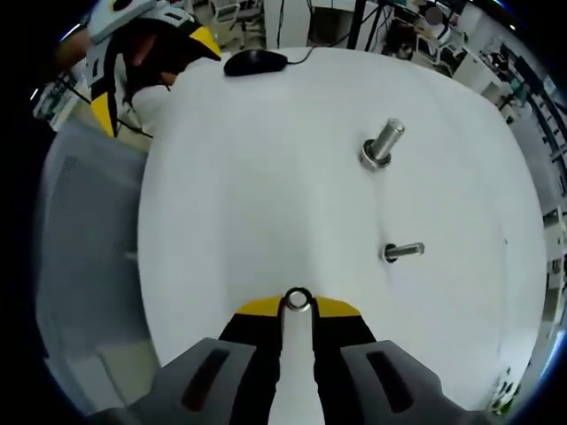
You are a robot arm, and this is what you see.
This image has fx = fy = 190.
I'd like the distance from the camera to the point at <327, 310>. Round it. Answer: 3 inches
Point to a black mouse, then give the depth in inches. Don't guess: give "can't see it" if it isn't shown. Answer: <255, 62>, 9 inches
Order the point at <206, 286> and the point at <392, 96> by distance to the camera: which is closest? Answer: The point at <206, 286>
